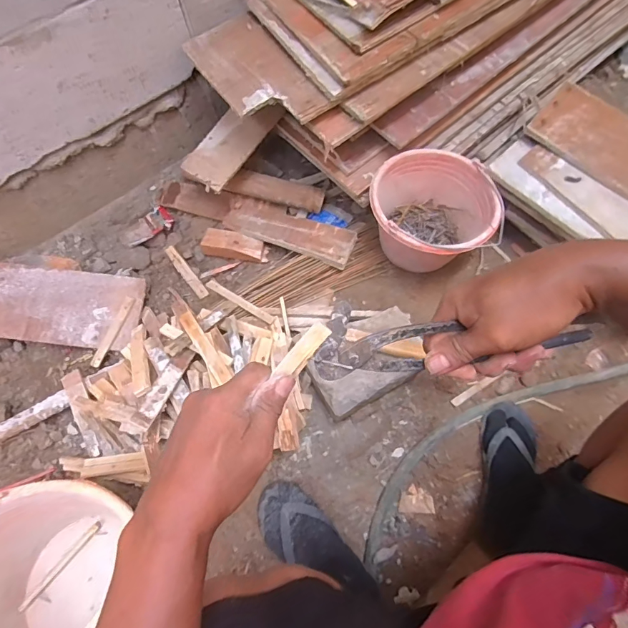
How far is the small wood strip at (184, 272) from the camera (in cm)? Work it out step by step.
Edge pixels: (166, 247), (205, 297)
Real span ≈ 14.2 cm
Span in the image = √((205 - 166)² + (297 - 247)²) = 63 px
Focal length ≈ 410 px
Distance from the camera = focal length × real span / span in the image = 410 × 14.2 / 63 = 92.4 cm
